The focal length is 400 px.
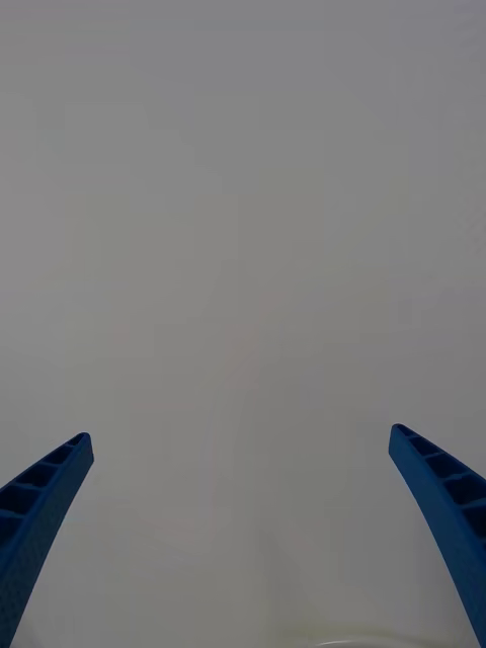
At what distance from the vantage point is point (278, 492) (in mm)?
259

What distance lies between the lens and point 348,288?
0.235 m

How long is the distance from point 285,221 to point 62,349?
0.675ft

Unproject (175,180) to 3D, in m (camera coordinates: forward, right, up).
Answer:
(0.274, -0.046, 0.100)

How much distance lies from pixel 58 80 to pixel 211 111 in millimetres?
133

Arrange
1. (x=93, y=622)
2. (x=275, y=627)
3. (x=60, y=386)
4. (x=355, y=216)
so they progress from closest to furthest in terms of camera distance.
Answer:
(x=355, y=216) < (x=275, y=627) < (x=60, y=386) < (x=93, y=622)

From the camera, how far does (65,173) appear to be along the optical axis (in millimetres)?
305

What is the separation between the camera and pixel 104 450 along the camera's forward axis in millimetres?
313

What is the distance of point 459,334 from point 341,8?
20.1cm

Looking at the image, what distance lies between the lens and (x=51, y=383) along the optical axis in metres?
0.328

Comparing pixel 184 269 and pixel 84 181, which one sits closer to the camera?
pixel 184 269

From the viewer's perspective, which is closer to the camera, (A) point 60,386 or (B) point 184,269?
(B) point 184,269

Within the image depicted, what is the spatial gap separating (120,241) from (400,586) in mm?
289

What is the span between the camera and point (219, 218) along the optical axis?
10.40 inches

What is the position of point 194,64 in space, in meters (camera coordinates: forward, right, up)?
(0.263, -0.031, 0.175)

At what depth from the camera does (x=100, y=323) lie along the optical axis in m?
0.305

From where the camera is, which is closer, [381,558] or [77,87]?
[381,558]

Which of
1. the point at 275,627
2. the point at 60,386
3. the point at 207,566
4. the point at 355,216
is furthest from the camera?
the point at 60,386

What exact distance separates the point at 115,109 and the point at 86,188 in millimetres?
61

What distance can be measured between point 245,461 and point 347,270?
0.465 feet

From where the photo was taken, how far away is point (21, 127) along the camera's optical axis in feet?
1.027

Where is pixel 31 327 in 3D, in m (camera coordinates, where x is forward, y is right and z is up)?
(0.331, -0.176, -0.002)

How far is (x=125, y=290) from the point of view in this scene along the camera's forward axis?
0.966ft
